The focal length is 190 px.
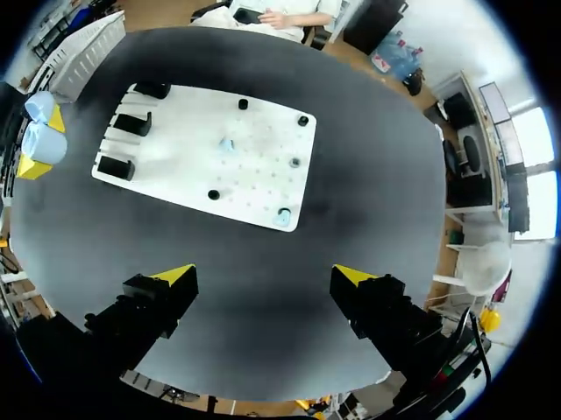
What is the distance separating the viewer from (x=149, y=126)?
0.584 feet

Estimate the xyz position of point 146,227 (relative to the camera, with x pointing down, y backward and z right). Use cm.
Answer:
(2.9, -19.0, -15.1)

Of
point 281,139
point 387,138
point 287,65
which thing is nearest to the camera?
point 281,139

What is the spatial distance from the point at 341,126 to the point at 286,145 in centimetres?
10.1

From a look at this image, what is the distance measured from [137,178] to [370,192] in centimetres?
32.0

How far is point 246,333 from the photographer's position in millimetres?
201

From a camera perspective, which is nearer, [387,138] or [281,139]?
[281,139]

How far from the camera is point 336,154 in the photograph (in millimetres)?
241

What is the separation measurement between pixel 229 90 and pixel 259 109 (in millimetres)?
57

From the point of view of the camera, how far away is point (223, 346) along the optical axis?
0.637 ft

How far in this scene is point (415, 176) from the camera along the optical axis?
27.4 cm

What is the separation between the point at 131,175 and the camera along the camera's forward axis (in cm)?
16.7

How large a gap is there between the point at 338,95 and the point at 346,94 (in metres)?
0.020

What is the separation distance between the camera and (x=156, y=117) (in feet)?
0.637

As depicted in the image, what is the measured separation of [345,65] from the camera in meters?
0.267

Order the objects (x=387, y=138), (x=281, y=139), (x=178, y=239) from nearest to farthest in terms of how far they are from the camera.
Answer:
(x=178, y=239) → (x=281, y=139) → (x=387, y=138)

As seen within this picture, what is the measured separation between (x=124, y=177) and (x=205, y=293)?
0.164 metres

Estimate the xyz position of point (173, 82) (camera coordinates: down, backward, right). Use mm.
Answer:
(-184, -208, -146)

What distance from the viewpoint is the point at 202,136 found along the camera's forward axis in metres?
0.204

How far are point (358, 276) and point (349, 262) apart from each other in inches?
6.47

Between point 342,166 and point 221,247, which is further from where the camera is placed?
point 342,166

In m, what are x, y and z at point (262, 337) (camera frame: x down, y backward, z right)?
(0.181, -0.204, -0.011)

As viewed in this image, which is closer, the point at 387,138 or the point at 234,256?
the point at 234,256
